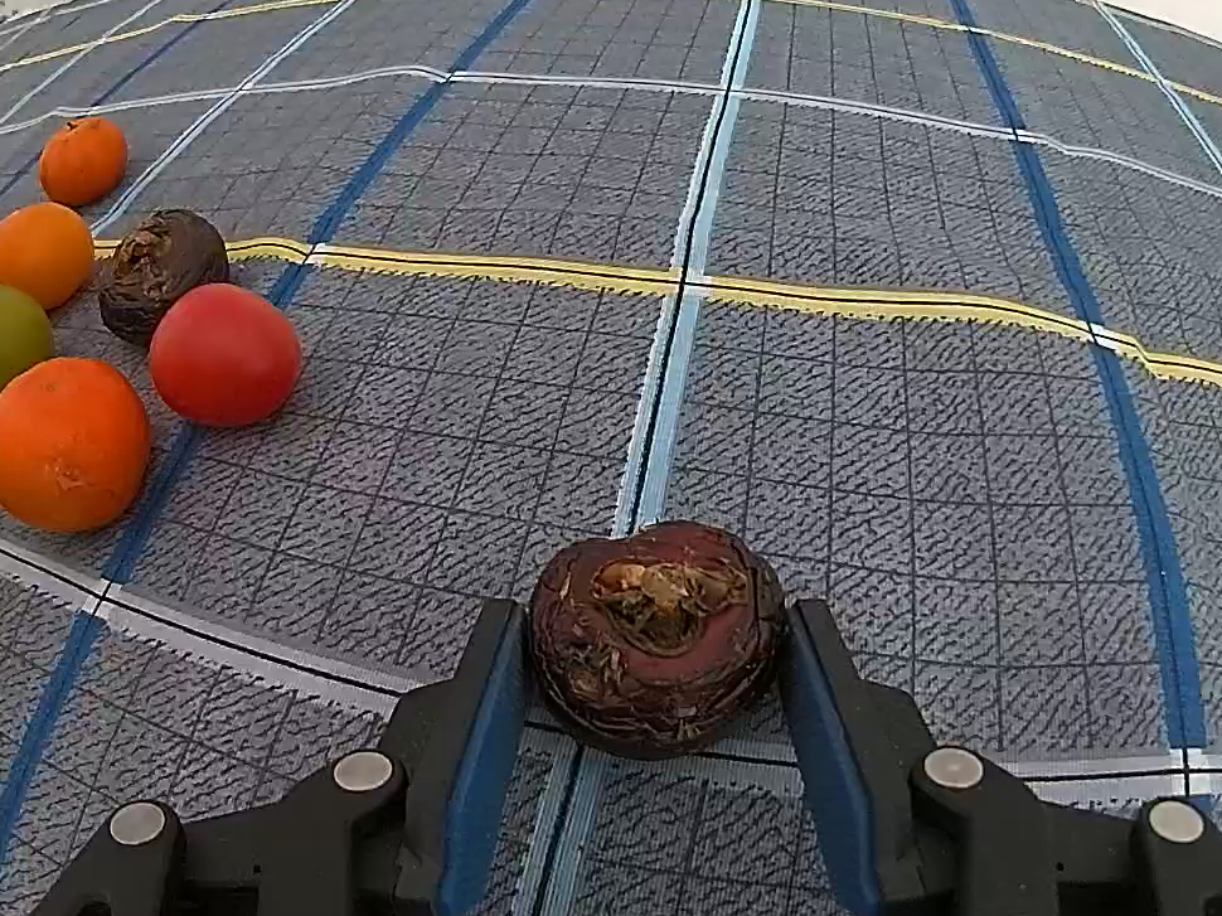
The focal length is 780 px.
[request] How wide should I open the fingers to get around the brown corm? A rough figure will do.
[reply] about 4 cm
